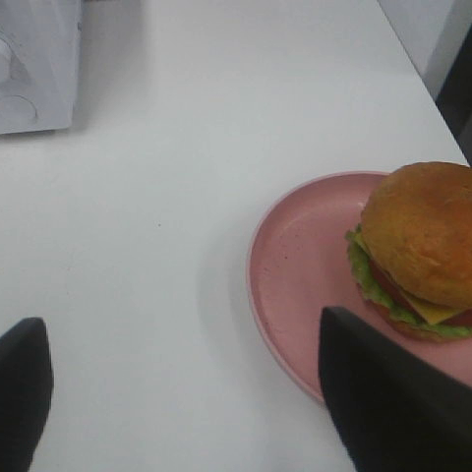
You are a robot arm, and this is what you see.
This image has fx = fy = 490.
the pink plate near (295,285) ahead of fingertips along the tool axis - 23.6 cm.
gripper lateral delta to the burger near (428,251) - Right: 15.6 cm.
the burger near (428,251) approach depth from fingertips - 16.9 cm.
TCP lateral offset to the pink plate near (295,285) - Right: 9.7 cm.
